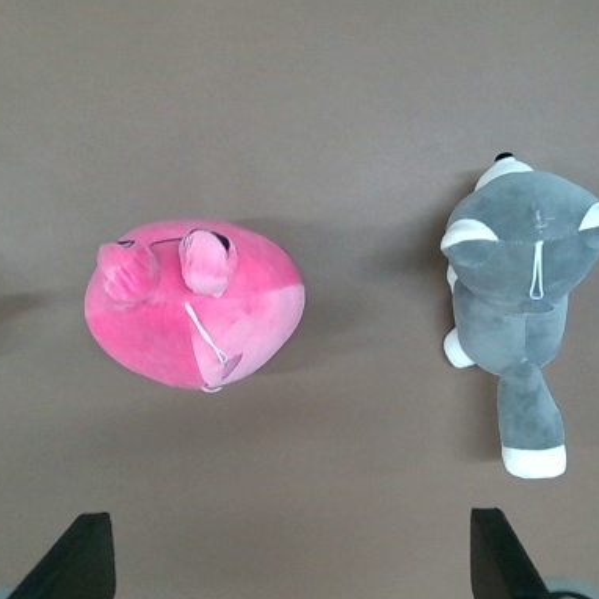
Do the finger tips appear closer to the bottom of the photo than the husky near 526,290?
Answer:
yes
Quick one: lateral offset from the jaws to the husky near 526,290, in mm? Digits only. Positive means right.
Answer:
161
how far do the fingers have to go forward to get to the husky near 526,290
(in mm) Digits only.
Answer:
302
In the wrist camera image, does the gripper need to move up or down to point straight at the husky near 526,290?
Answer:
up
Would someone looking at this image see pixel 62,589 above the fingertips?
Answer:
no
